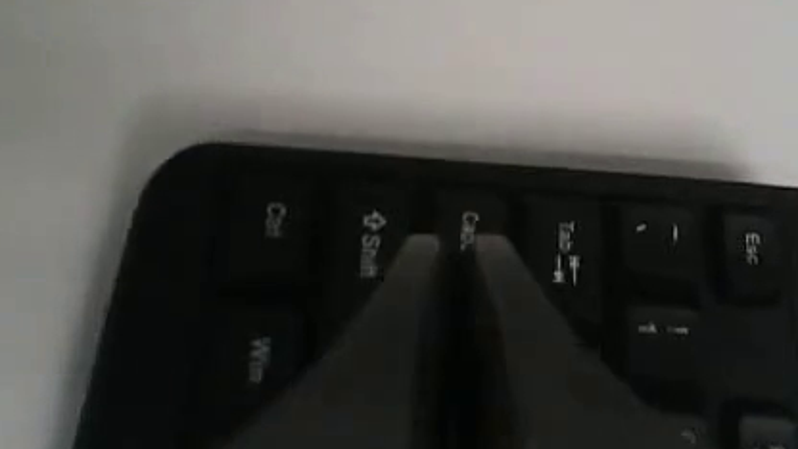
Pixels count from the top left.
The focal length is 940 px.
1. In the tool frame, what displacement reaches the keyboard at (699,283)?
right 49 millimeters, down 27 millimeters, forward 59 millimeters
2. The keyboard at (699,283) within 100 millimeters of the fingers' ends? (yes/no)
yes
